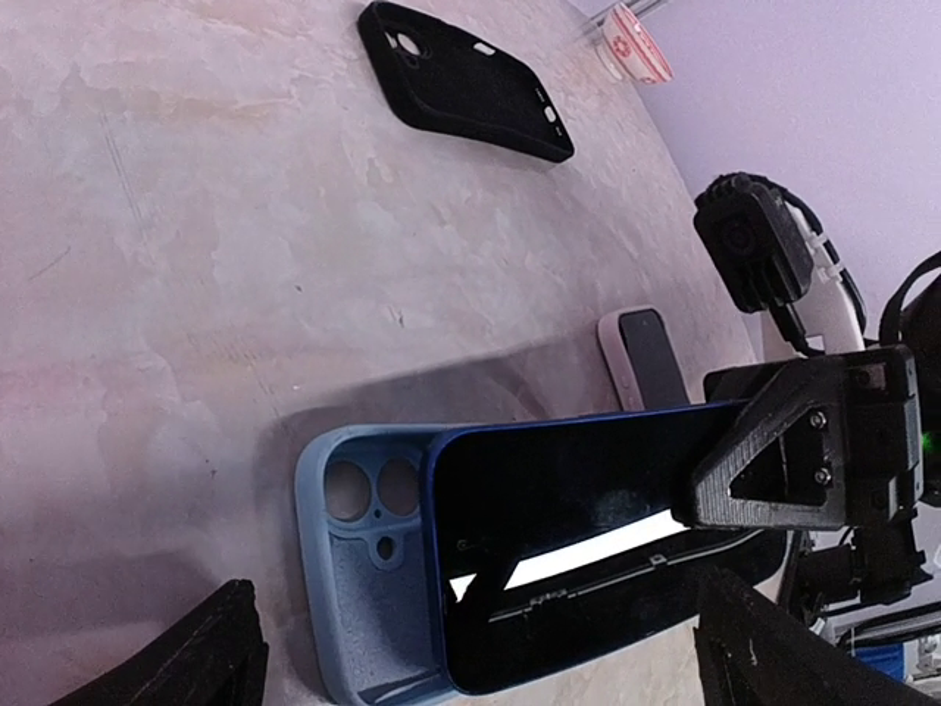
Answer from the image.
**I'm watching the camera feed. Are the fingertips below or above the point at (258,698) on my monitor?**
In the photo, the fingertips are above the point at (258,698).

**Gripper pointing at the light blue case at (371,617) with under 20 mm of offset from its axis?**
No.

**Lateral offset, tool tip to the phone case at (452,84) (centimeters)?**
Estimate: 1.0 cm to the left.

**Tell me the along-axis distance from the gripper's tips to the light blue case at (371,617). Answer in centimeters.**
1.6 cm forward.

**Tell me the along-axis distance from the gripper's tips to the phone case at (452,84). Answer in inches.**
Still 8.1 in.

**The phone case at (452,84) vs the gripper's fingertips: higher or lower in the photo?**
The phone case at (452,84) is higher in the photo.

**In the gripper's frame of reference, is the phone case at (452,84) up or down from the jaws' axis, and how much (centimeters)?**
Go 10.4 cm up.

